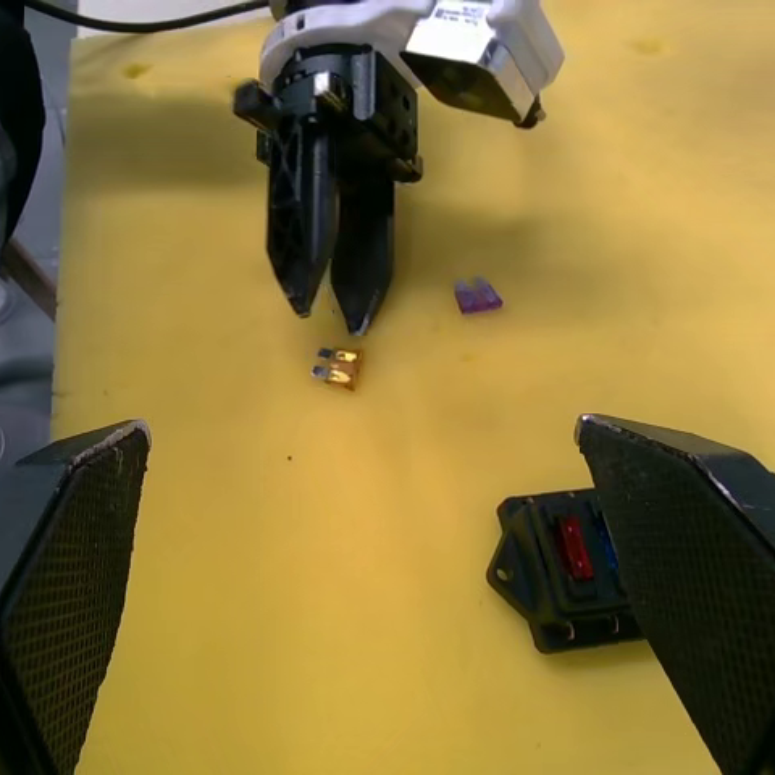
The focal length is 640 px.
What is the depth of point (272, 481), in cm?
23.3
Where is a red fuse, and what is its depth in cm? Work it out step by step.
Pixel: (572, 548)
Endpoints: (564, 518), (581, 580)
Size in pixels = √((581 − 564)² + (580 − 518)²) = 64 px
Actual size ≈ 1.9 cm
Distance = focal length × actual size ÷ size in pixels = 640 × 1.9 ÷ 64 = 19.0 cm
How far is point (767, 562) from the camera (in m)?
0.063
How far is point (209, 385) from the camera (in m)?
0.253
